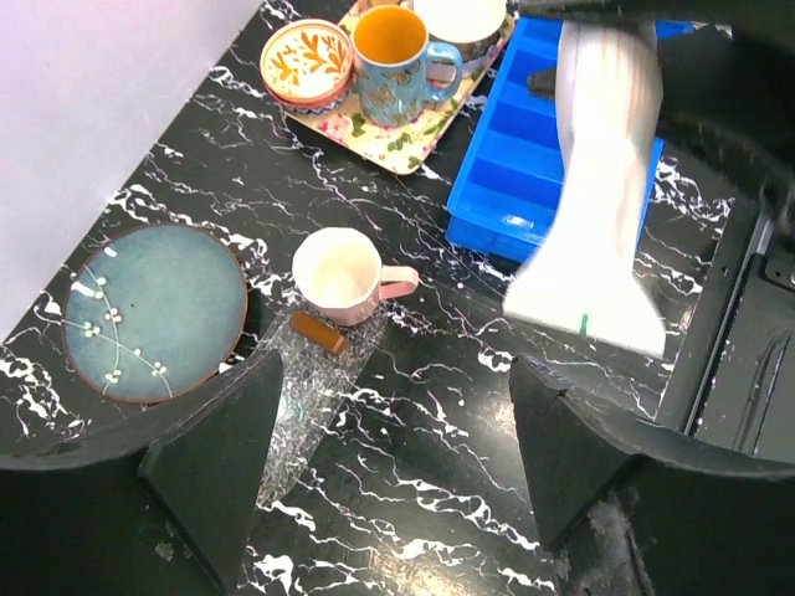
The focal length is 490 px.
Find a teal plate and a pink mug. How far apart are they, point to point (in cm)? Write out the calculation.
Teal plate: pixel (155, 304), depth ≈ 56.5 cm
Pink mug: pixel (340, 276), depth ≈ 45.8 cm
Difference across the image ≈ 23.2 cm
Depth difference = 56.5 − 45.8 = 10.7 cm
Distance = √(difference across the image² + depth difference²) = √(23.2² + 10.7²) = 25.5 cm
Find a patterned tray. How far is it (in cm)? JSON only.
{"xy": [399, 149], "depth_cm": 62.5}
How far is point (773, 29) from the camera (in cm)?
12.5
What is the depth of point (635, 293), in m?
0.137
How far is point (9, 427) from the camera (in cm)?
53.6
